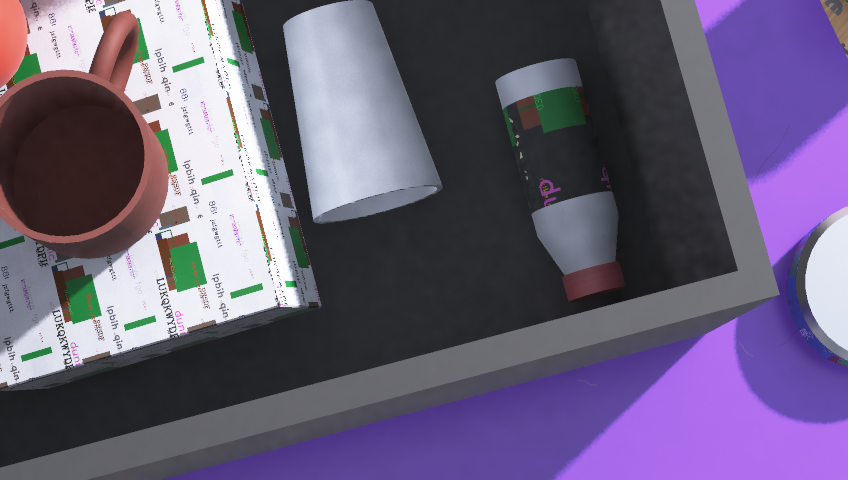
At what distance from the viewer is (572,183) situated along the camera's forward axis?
1020 mm

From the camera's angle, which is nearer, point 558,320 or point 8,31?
point 558,320

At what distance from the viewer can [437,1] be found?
1.07 m

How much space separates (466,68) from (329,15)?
0.300 feet

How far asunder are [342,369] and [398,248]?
69 millimetres

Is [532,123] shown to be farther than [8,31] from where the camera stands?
Yes

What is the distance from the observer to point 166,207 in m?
0.97

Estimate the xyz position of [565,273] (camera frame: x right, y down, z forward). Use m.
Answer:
(0.072, 0.017, 1.033)

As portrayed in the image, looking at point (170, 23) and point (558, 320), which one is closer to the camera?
point (558, 320)

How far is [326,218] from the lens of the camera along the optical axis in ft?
3.42

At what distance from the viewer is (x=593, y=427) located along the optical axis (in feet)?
3.45

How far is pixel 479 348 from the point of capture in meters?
0.84

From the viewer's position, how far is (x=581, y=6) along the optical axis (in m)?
1.07

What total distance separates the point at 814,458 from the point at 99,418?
0.37m

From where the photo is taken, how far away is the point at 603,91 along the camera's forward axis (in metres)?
1.07

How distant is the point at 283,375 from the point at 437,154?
14.0 cm

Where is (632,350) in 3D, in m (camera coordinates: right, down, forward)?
(0.103, 0.055, 1.012)
